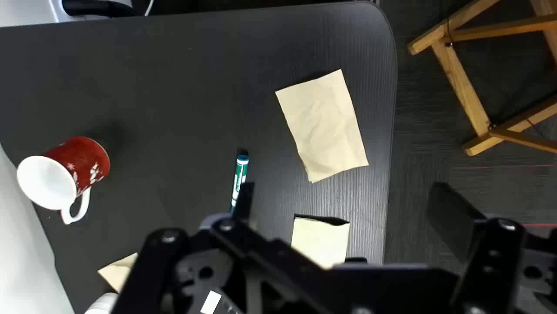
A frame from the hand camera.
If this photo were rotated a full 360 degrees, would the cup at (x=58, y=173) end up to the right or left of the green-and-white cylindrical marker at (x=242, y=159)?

Left

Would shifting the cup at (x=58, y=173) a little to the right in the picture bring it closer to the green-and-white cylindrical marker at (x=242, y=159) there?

Yes

